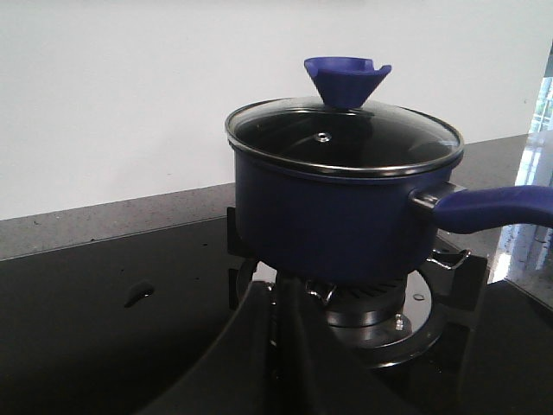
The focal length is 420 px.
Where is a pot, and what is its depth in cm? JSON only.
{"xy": [346, 194], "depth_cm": 23.6}
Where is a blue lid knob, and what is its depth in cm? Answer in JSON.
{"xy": [344, 81], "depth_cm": 28.6}
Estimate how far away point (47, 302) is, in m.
0.367
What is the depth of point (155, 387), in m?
0.290
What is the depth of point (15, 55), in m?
0.427
